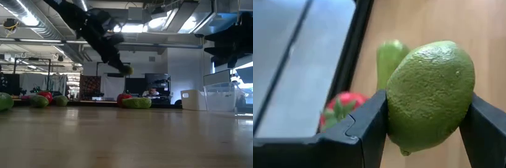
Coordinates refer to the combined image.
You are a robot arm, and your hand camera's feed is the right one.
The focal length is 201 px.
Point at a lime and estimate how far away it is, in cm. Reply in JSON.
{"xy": [430, 95], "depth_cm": 8.4}
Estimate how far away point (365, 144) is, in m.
0.060
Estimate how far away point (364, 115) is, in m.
0.074
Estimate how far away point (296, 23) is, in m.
1.776
